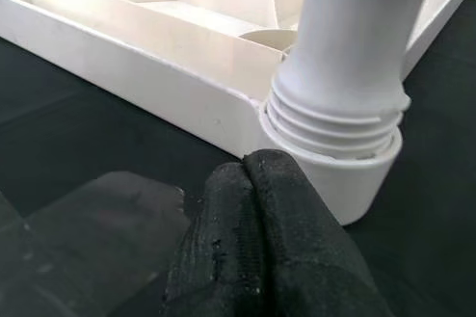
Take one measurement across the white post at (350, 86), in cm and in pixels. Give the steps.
Physical span ~ 4.4 cm
Edge pixels: (278, 73), (407, 98)
Apparent span = sqrt((407 - 278)**2 + (98 - 73)**2) = 131 px
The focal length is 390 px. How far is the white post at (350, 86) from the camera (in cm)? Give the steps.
Distance = focal length * physical span / apparent span = 390 * 4.4 / 131 = 13.1 cm
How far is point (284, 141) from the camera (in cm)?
13.4
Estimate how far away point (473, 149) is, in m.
0.198
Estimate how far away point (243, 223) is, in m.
0.066
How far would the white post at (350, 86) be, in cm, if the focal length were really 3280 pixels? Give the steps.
Distance = focal length * physical span / apparent span = 3280 * 4.4 / 131 = 110.2 cm
